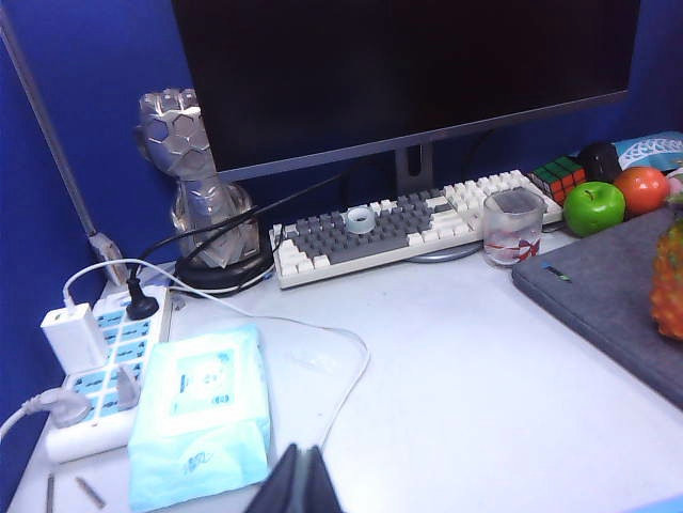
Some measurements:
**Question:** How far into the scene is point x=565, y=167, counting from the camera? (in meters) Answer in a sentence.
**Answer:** Point x=565, y=167 appears at a camera distance of 0.766 m.

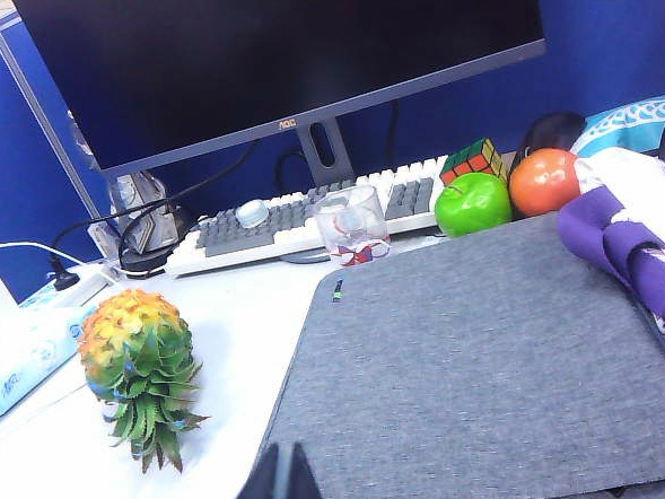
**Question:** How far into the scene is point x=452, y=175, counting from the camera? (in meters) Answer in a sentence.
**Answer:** Point x=452, y=175 appears at a camera distance of 0.612 m.

